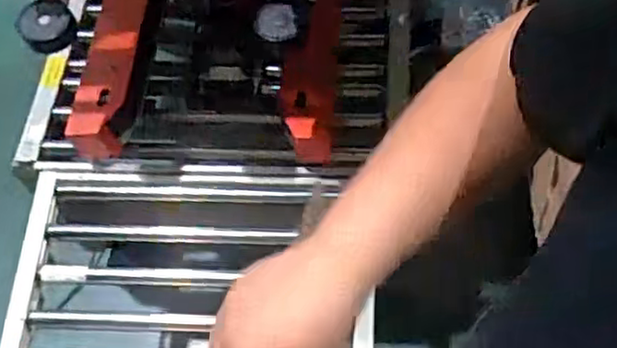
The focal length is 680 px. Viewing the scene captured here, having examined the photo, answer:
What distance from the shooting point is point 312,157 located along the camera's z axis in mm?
1180

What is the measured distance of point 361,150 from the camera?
3.898 ft

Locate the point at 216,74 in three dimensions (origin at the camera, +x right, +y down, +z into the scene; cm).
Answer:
(-17.2, -18.7, 129.2)

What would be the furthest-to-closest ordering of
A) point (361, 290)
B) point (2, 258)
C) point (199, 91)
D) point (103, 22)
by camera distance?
point (2, 258) > point (103, 22) > point (199, 91) > point (361, 290)

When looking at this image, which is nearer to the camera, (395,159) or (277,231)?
(395,159)

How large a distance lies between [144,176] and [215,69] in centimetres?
24.7

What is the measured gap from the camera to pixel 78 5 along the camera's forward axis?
3.481ft

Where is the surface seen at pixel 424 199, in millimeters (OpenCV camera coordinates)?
(75, 17, 434)

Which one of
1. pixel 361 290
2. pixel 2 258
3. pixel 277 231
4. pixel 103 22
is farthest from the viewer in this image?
pixel 2 258

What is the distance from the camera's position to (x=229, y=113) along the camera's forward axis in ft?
4.123

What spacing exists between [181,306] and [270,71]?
46.6 cm

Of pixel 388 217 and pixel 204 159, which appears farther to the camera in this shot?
pixel 204 159

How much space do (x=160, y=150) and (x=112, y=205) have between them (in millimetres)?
125

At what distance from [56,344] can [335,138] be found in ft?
1.848

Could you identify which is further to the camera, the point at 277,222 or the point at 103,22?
the point at 103,22

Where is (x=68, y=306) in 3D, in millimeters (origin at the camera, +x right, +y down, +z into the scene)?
(-384, 214, 1119)

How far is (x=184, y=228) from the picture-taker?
1.173m

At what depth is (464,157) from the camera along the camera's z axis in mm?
432

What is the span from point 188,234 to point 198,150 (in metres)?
0.150

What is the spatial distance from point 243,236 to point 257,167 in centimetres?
12.2

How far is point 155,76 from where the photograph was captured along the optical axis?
1292 millimetres

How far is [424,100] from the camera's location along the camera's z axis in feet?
1.520

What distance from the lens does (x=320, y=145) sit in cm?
118.4
